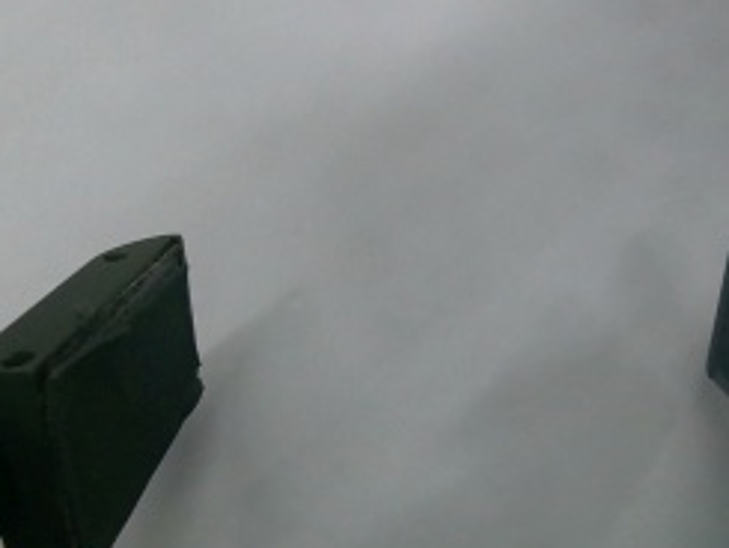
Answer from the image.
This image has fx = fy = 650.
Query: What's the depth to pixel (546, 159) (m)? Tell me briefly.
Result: From where the picture was taken, pixel (546, 159) is about 0.130 m away.
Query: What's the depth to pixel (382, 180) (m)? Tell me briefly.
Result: From where the picture was taken, pixel (382, 180) is about 0.130 m away.
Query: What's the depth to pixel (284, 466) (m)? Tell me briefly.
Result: From where the picture was taken, pixel (284, 466) is about 0.106 m away.
